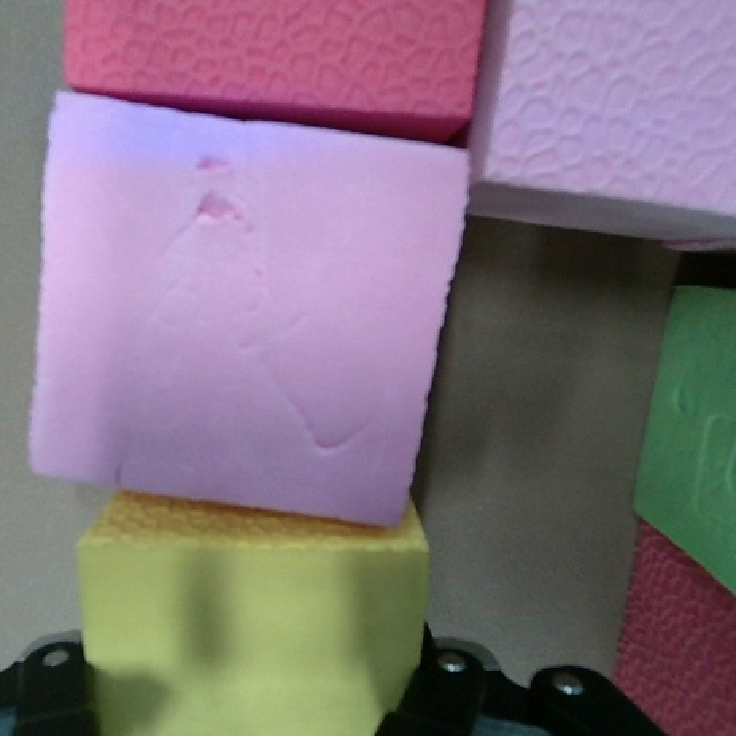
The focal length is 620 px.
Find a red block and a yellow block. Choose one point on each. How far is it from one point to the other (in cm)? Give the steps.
Red block: at (274, 54), depth ≈ 8.9 cm
Yellow block: at (253, 628), depth ≈ 10.6 cm
Difference across the image ≈ 9.0 cm
Depth difference = 10.6 - 8.9 = 1.7 cm
Total distance = sqrt(difference across the image^2 + depth difference^2) = sqrt(9.0^2 + 1.7^2) = 9.2 cm
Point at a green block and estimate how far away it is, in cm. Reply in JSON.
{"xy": [733, 453], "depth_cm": 12.5}
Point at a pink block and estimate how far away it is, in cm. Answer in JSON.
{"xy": [248, 326], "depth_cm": 9.6}
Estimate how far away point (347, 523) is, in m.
0.106
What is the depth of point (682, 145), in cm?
8.8
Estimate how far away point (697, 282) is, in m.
0.151
